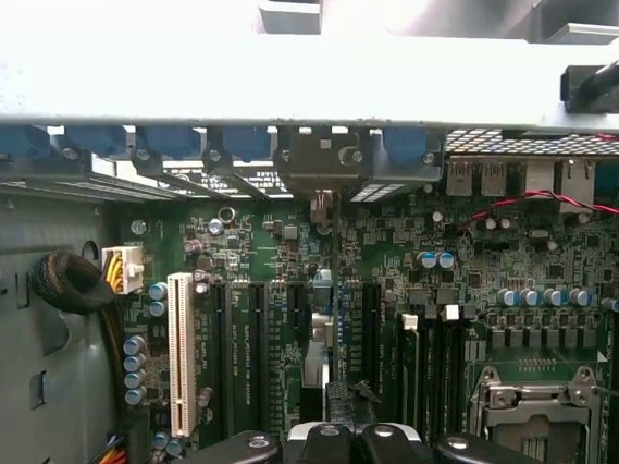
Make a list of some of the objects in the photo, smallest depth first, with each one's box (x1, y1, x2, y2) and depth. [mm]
blue plastic clip: [382, 127, 428, 166]; 112 mm
blue plastic clip: [222, 126, 271, 162]; 113 mm
white power connector: [101, 246, 145, 295]; 214 mm
white PCI slot: [166, 273, 197, 437]; 219 mm
blue capacitor: [148, 282, 168, 301]; 226 mm
blue capacitor: [148, 302, 166, 317]; 227 mm
blue capacitor: [437, 252, 455, 269]; 227 mm
blue capacitor: [123, 353, 146, 373]; 228 mm
blue capacitor: [123, 335, 146, 356]; 228 mm
blue capacitor: [124, 369, 146, 389]; 228 mm
blue capacitor: [124, 387, 146, 405]; 229 mm
black memory slot: [361, 283, 383, 398]; 232 mm
blue capacitor: [152, 431, 170, 450]; 232 mm
blue capacitor: [165, 438, 184, 457]; 233 mm
black memory slot: [208, 283, 234, 438]; 235 mm
black memory slot: [248, 282, 270, 430]; 235 mm

